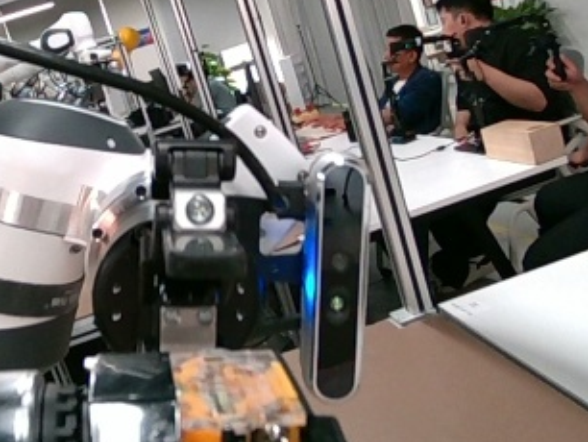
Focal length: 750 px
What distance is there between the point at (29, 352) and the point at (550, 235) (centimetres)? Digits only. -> 201.5
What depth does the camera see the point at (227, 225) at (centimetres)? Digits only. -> 27.3
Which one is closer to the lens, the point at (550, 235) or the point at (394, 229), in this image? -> point at (394, 229)
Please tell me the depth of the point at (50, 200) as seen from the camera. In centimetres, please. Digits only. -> 36.0
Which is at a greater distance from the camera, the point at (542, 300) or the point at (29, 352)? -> point at (542, 300)
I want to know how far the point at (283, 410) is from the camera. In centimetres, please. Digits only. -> 14.2
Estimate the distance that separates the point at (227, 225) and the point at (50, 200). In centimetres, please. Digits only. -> 13.0
